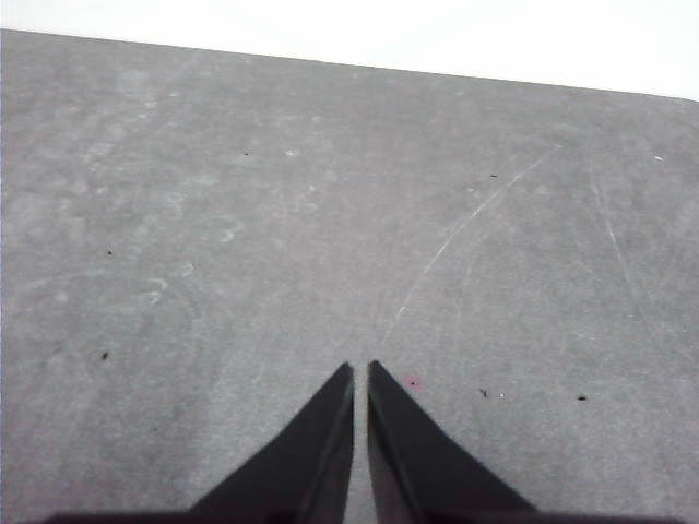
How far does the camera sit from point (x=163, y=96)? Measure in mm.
518 mm.
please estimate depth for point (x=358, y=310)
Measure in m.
0.302 m.
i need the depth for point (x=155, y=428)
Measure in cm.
22.7 cm.
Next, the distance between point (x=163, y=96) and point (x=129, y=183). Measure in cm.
17.7 cm.
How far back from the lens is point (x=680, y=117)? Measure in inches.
25.6 in.
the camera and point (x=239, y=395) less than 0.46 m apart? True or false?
True.
